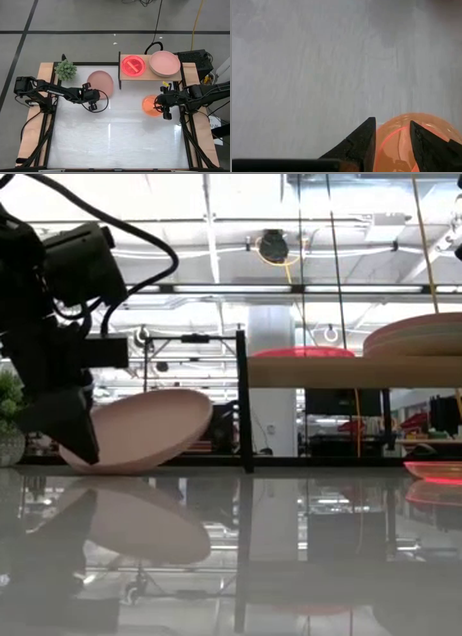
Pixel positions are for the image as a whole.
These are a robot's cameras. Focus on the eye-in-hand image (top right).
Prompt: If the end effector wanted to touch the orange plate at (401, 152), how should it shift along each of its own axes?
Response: Right by 3cm, down by 11cm, forward by 11cm

